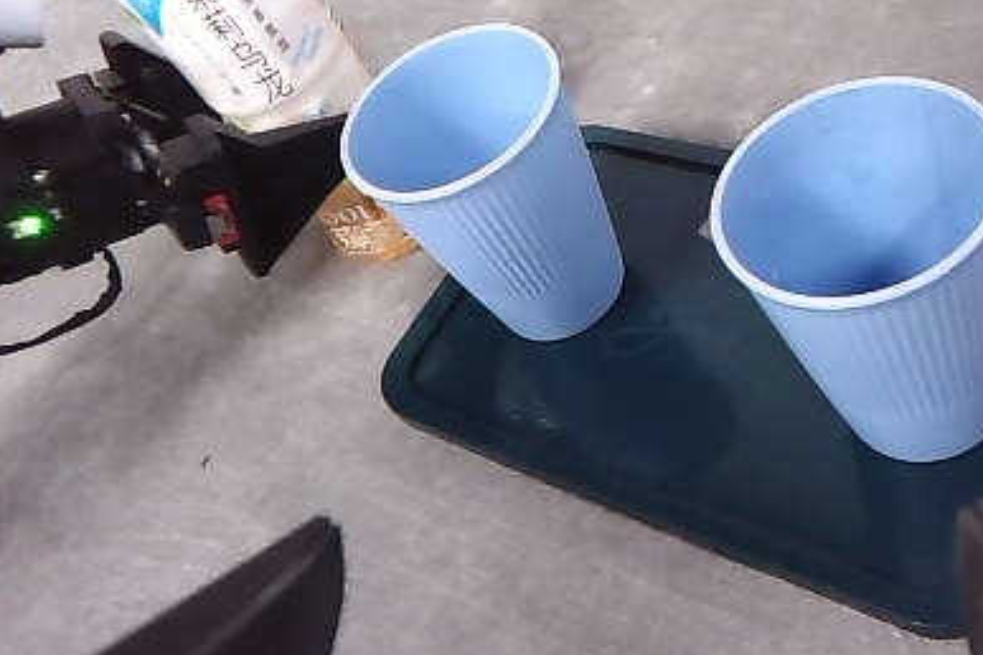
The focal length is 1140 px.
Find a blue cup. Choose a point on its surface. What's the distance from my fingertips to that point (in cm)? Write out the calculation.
Where the fingertips would meet: pixel (657, 550), depth ≈ 12.3 cm
Blue cup: pixel (862, 209), depth ≈ 36.7 cm
Ahead = object depth - fingertip depth = 36.7 - 12.3 = 24.4 cm
Right of the fingertips ≈ 6.8 cm
Down from the fingertips ≈ -5.1 cm
Total distance = sqrt(ahead^2 + right^2 + down^2) = sqrt(24.4^2 + 6.8^2 + (-5.1)^2) = 25.8 cm
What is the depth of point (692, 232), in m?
0.47
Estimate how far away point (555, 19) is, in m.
0.60
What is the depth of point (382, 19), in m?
0.65
